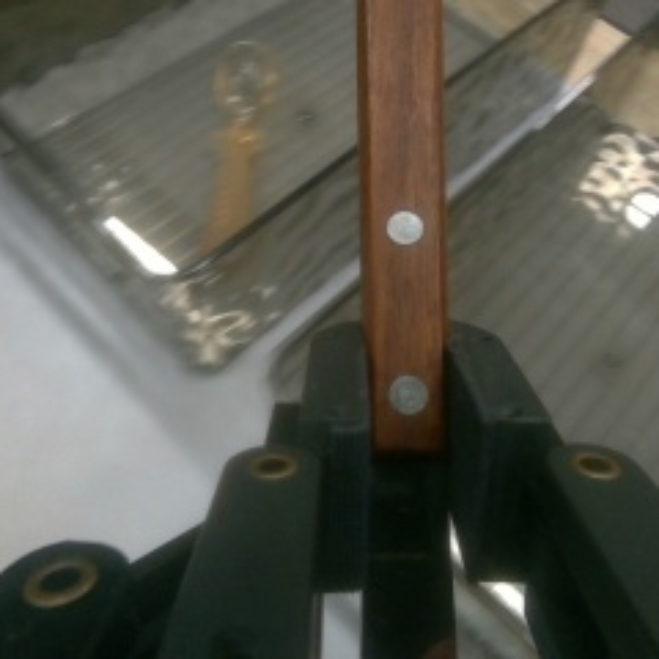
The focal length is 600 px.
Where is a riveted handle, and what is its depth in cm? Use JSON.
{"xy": [399, 207], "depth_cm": 9.3}
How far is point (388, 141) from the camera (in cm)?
9.3
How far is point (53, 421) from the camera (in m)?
0.222
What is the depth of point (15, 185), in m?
0.268
